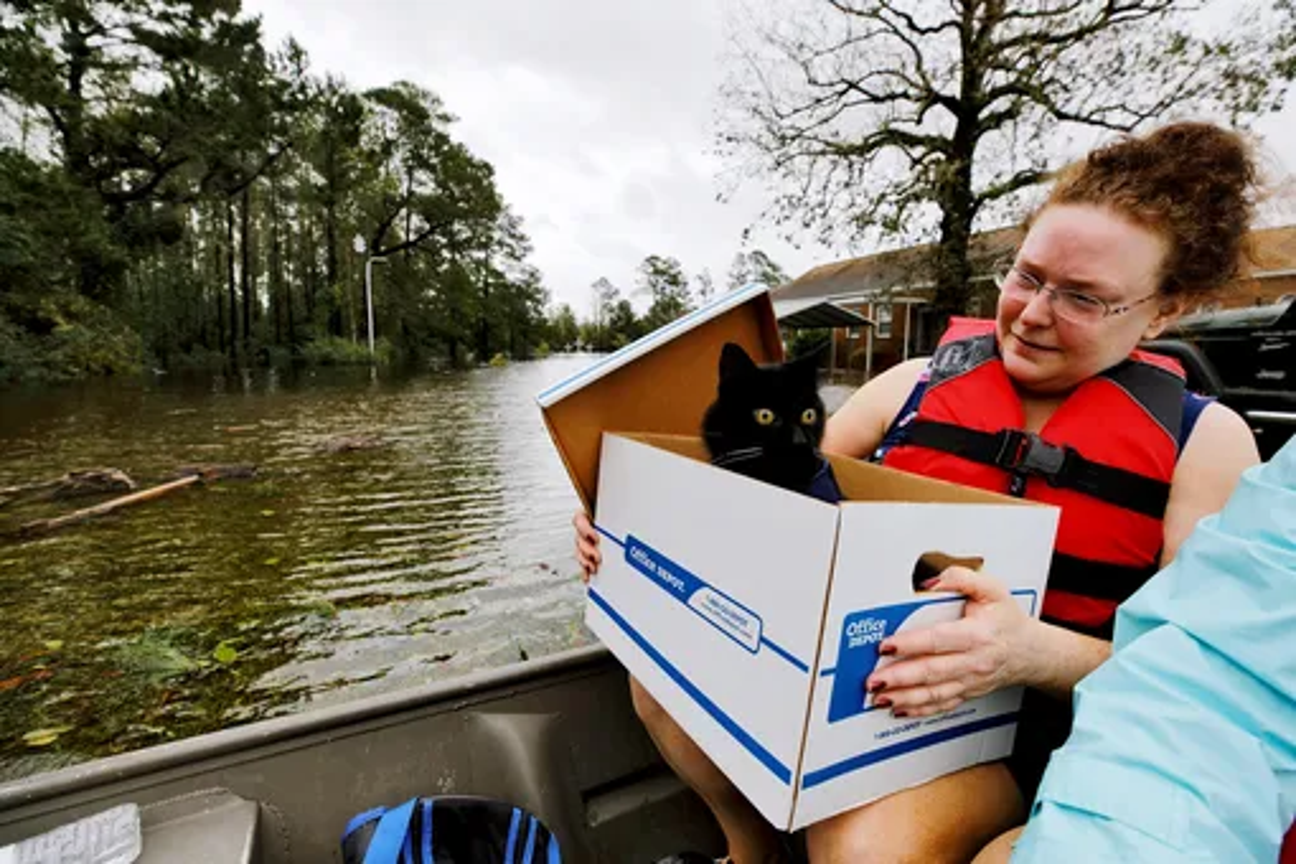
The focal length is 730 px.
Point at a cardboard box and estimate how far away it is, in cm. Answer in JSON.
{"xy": [773, 578], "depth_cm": 49.8}
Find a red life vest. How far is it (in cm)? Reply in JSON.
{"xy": [1058, 461], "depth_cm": 65.8}
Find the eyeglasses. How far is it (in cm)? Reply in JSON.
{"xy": [1060, 298], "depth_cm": 67.0}
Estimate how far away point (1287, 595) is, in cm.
42.8
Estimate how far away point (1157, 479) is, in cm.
63.6
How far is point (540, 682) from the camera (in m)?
0.86
